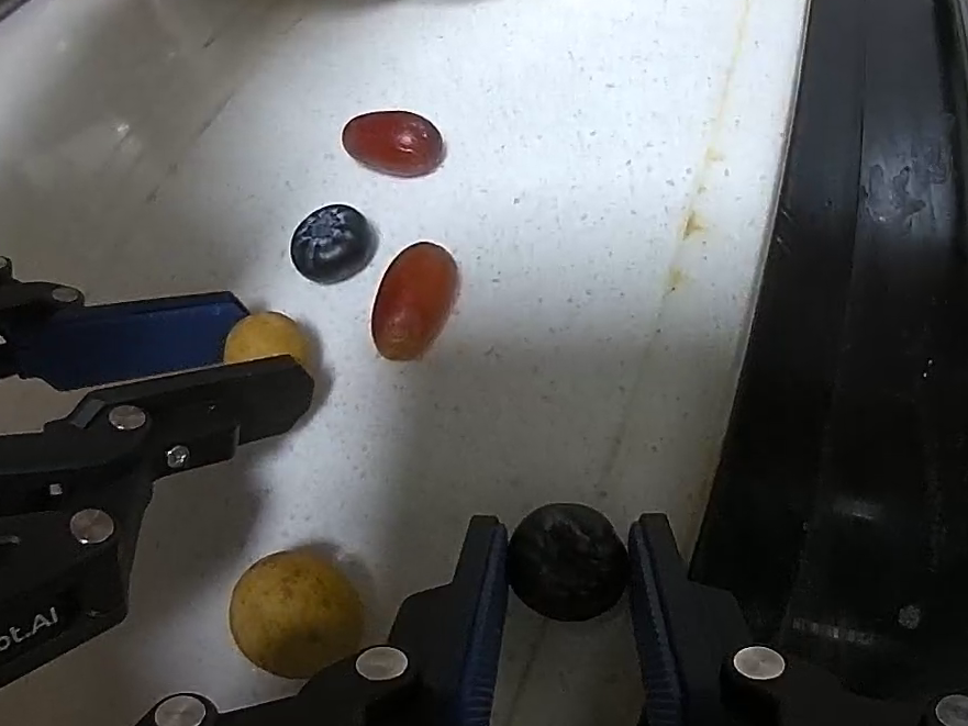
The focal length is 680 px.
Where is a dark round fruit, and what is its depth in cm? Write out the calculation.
Pixel: (566, 550)
Endpoints: (568, 504), (568, 621)
Apparent size = 621 - 504 = 117 px
Real size ~ 2.1 cm
Depth = focal length * real size / apparent size = 680 * 2.1 / 117 = 12.2 cm
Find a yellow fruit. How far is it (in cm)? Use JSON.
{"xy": [291, 611], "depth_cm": 11.1}
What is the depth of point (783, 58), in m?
0.20
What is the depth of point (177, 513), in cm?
14.6
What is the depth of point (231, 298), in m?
0.15
